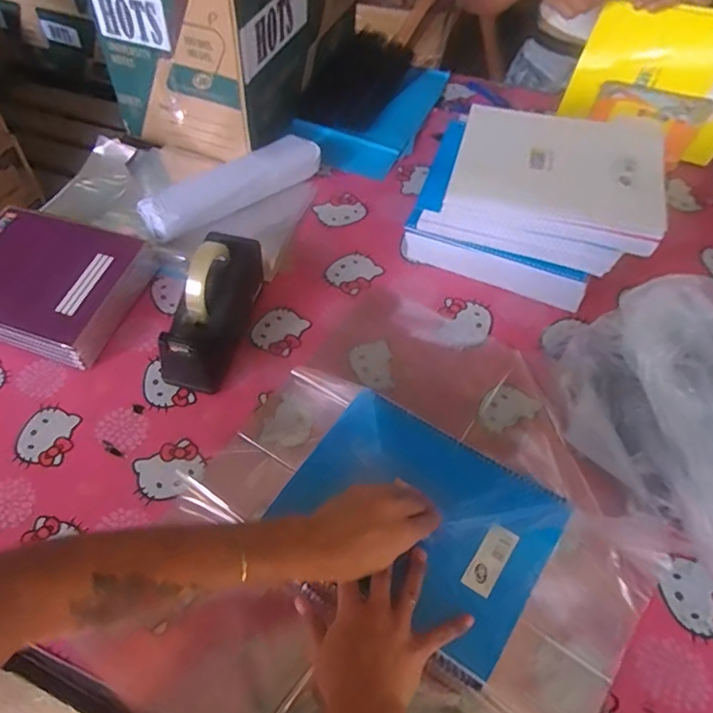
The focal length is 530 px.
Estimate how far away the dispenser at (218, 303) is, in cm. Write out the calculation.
Endpoints: (240, 236), (182, 387)
Real size ≈ 21.0 cm
Size in pixels = √((240 − 182)² + (387 − 236)²) = 162 px
Depth = focal length × real size ÷ size in pixels = 530 × 21.0 ÷ 162 = 68.7 cm
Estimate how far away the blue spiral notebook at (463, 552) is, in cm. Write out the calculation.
Endpoints: (321, 437), (529, 599)
Real size ≈ 26.3 cm
Size in pixels = √((529 − 321)² + (599 − 437)²) = 264 px
Depth = focal length × real size ÷ size in pixels = 530 × 26.3 ÷ 264 = 52.8 cm
